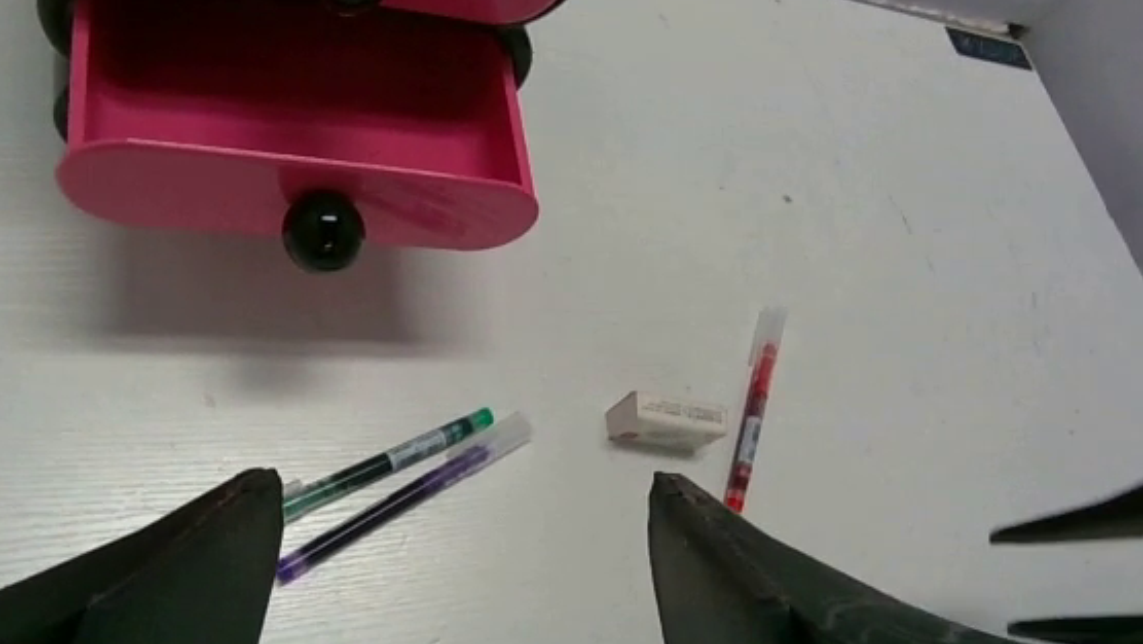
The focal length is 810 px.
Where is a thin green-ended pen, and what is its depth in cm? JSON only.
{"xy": [315, 494], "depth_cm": 35.1}
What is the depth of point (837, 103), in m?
0.62
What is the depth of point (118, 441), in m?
0.34
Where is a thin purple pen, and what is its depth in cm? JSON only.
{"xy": [512, 433], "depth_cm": 40.1}
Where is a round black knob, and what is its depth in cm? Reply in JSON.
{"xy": [325, 225], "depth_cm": 29.2}
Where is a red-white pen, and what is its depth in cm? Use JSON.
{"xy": [767, 338], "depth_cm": 49.4}
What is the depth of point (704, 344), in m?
0.47
